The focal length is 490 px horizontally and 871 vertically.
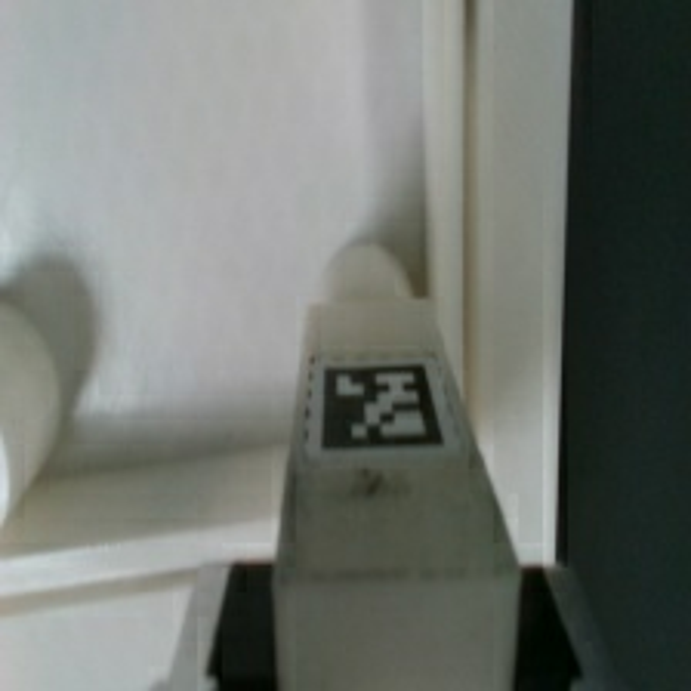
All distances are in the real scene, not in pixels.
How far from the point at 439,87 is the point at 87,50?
0.097m

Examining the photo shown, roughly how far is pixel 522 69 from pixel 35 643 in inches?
6.36

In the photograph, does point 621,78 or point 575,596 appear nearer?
point 575,596

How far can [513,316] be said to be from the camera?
12.3cm

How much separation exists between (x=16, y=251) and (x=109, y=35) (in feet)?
0.159

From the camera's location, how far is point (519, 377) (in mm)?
127

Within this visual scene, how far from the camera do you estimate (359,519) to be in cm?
6.6

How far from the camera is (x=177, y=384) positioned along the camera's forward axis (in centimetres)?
15.6

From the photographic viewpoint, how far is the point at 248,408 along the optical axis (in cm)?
15.7

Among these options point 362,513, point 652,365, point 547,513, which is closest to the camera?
point 362,513

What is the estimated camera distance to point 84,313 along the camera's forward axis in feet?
0.496

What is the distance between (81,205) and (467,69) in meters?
0.112

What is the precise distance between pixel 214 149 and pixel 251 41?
0.067 feet

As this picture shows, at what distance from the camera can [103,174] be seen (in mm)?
143

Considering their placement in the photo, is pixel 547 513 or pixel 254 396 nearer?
pixel 547 513

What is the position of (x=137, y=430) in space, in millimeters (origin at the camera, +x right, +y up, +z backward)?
(-69, -16, -159)

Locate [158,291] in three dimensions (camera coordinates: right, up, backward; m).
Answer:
(-0.059, 0.008, -0.150)

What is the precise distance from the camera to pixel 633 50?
0.449 ft

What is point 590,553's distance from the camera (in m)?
0.169

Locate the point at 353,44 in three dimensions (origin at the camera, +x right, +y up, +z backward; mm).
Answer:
(1, 46, -136)

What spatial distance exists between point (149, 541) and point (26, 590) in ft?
0.127

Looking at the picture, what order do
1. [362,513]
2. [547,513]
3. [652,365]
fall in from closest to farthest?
[362,513] → [547,513] → [652,365]

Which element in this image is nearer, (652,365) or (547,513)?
(547,513)
